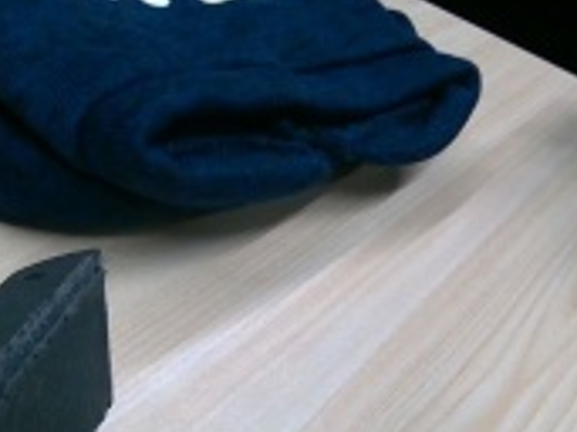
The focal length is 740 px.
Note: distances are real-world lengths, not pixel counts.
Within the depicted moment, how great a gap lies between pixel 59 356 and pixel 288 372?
0.12 m

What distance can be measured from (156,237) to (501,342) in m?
0.11

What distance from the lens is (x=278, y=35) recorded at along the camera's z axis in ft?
0.89

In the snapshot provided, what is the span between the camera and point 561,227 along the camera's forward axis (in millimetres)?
287

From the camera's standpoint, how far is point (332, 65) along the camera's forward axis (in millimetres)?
276

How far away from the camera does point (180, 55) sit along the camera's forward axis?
229mm

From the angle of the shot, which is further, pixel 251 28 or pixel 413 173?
pixel 413 173

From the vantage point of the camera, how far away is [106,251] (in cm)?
21.9

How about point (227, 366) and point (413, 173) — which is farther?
point (413, 173)

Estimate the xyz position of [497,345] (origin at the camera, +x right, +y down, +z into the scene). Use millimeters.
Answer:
(65, 41, 225)

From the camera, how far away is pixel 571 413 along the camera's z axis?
210mm

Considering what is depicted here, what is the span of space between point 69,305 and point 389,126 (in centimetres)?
19.8

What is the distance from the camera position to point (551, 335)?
23.5 centimetres

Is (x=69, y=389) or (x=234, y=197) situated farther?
(x=234, y=197)

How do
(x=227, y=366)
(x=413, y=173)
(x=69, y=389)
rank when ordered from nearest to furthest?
(x=69, y=389), (x=227, y=366), (x=413, y=173)

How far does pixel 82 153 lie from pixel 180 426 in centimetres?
7.4

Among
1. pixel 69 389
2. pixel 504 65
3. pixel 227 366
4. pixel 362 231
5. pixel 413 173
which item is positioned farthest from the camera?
pixel 504 65

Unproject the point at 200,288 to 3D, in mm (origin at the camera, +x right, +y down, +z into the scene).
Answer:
(-26, 22, 216)

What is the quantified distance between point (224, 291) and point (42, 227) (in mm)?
58

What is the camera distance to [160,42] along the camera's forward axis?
23.1 cm

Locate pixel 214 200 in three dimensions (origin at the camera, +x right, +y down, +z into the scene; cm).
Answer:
(-2.0, -0.4, 19.8)

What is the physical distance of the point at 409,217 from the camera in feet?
0.88

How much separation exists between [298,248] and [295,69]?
6.9 centimetres
